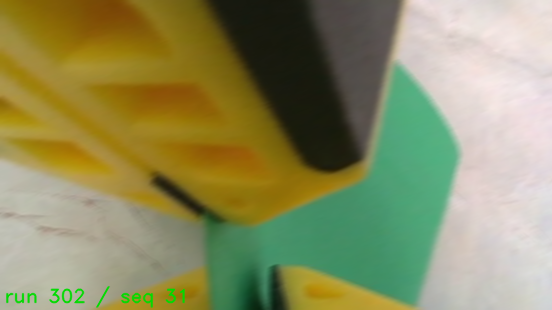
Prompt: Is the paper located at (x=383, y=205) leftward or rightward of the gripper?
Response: Confirmed: right.

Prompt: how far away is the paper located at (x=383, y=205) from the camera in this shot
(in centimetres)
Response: Estimated at 14.9 cm.

